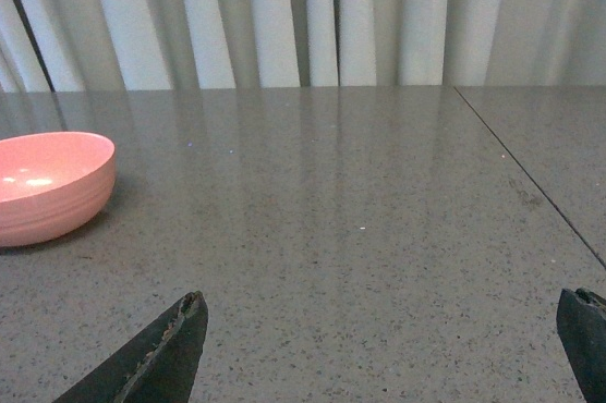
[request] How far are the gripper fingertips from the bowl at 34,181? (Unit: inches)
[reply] 15.9
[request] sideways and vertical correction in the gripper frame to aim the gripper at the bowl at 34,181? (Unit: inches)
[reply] left 11.0; down 4.2
